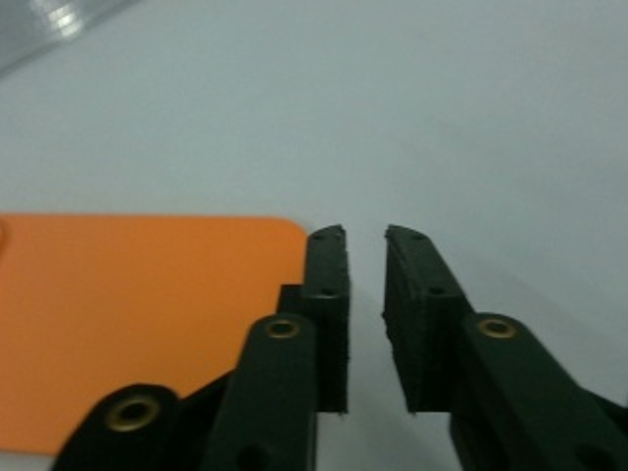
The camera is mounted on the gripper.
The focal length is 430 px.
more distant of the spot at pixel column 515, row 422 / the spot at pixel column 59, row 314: spot at pixel column 59, row 314
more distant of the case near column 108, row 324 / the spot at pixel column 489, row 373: case near column 108, row 324
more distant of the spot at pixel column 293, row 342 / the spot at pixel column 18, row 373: spot at pixel column 18, row 373
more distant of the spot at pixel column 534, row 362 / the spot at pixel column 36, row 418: spot at pixel column 36, row 418
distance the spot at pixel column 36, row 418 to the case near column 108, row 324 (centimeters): 3.1
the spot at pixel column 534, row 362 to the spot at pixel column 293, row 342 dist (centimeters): 3.6
